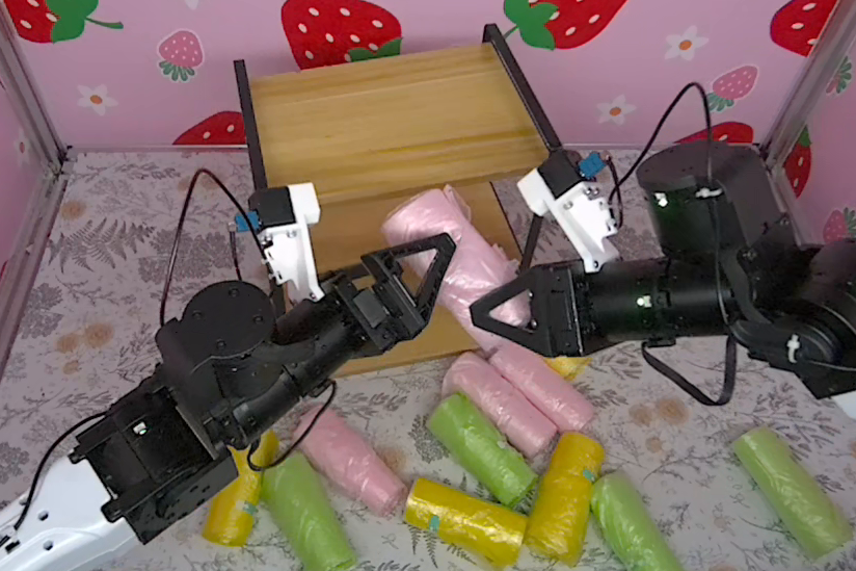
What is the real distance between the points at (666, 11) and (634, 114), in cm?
19.4
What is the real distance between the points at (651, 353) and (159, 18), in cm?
83.6
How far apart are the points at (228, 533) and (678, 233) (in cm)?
60.5
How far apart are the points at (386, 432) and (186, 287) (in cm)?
35.5
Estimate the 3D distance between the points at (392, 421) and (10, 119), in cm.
74.4
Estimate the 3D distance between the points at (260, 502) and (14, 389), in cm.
36.6
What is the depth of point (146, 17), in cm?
108.6
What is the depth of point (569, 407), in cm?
91.1
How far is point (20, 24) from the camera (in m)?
1.087
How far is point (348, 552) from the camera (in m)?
0.823
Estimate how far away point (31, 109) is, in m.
1.171
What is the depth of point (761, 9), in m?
1.071
